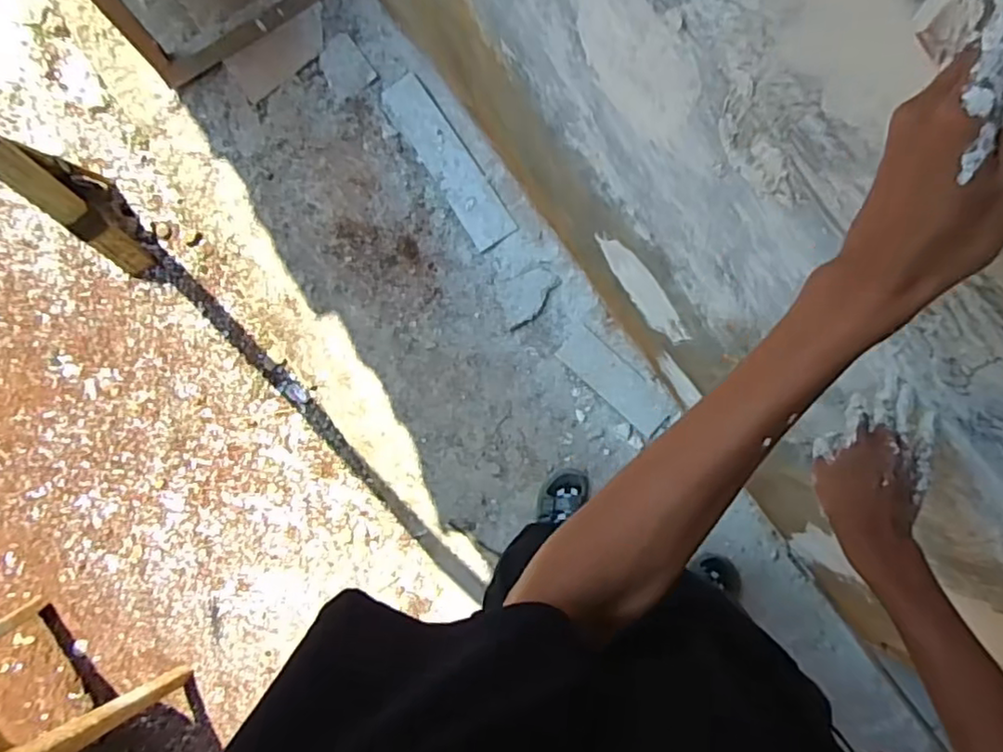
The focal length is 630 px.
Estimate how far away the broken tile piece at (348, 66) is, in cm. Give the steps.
Edges: (327, 42), (362, 91)
Physical size ≈ 15.6 cm
Size in pixels = √((362 - 327)² + (91 - 42)²) = 60 px
Depth = focal length × physical size / size in pixels = 630 × 15.6 / 60 = 163.8 cm
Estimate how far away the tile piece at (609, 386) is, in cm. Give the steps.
Edges: (567, 331), (666, 422)
Physical size ≈ 32.2 cm
Size in pixels = √((666 - 567)² + (422 - 331)²) = 134 px
Depth = focal length × physical size / size in pixels = 630 × 32.2 / 134 = 151.4 cm
